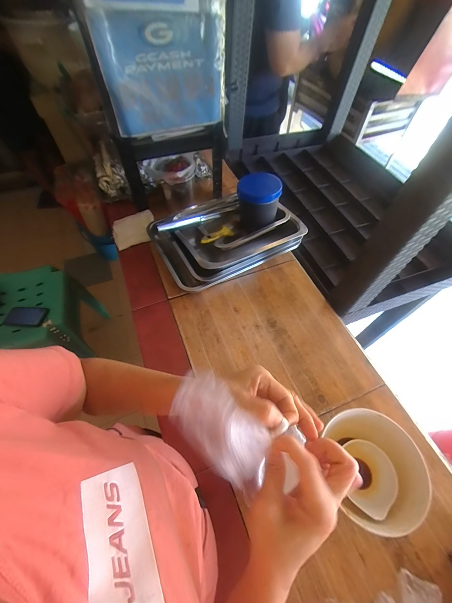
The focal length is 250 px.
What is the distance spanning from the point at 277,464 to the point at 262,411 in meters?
0.054

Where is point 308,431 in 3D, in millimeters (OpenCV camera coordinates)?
(88, 138, 267)

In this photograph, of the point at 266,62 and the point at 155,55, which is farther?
the point at 266,62

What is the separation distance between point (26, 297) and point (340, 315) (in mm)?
1203

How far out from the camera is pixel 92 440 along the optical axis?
0.242 m

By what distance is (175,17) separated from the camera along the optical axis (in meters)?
0.486

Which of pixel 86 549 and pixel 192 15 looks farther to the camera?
pixel 192 15

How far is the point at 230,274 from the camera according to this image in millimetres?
666

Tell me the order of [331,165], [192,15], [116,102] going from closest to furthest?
[192,15]
[116,102]
[331,165]

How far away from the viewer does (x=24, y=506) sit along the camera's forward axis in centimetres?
16.5

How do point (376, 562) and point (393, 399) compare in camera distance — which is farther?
point (393, 399)

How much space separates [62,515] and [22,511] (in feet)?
0.087

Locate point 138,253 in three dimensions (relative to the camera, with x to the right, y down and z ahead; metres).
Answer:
(-0.265, -0.145, 0.762)

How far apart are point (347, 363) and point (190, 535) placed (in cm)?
46.5

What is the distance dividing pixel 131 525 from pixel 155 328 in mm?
459

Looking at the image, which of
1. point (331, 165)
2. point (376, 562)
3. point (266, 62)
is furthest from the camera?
point (331, 165)

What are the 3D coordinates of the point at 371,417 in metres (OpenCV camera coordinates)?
(0.268, 0.213, 0.462)

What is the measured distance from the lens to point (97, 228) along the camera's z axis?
157.1cm

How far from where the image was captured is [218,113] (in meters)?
0.665

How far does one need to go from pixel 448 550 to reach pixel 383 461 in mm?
168

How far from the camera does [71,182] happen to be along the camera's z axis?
131.5 centimetres

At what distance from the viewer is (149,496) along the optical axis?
22.5 cm

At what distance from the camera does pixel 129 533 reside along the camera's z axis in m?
0.199
